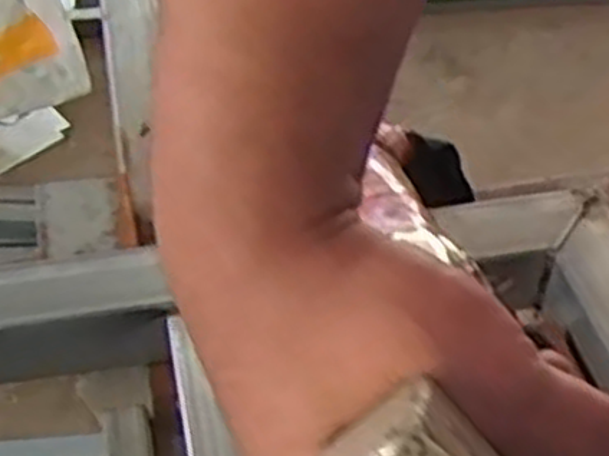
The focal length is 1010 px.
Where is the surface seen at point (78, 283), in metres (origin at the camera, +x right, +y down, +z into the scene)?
(-0.102, 0.025, 0.451)

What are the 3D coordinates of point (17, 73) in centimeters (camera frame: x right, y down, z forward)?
(-45.5, -24.6, 157.6)

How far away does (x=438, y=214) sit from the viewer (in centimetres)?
49.0

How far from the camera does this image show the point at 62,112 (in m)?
1.717

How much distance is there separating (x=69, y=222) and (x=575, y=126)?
145.6 centimetres

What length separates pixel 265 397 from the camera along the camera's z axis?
0.812 ft

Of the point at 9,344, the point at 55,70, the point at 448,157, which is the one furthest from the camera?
the point at 55,70

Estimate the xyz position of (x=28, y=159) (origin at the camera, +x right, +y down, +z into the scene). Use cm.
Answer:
(-47.1, -11.7, 169.3)

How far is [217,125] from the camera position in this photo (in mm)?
250

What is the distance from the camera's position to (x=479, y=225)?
49.0 centimetres

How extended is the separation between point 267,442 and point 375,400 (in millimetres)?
30

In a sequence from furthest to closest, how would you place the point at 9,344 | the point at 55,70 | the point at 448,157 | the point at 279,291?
the point at 55,70 → the point at 448,157 → the point at 9,344 → the point at 279,291

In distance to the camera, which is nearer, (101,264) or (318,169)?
(318,169)

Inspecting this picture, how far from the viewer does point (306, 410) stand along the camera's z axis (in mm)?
243

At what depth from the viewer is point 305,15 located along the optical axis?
0.260m

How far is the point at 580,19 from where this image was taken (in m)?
1.883

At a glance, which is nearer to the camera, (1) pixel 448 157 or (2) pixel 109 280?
(2) pixel 109 280

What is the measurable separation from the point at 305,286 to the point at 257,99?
0.048m

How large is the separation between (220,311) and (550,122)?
1.631 meters

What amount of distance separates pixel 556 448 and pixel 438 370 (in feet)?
0.129

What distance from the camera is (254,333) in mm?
247

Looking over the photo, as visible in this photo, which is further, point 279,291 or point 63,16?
point 63,16

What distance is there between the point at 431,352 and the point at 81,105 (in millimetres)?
1558
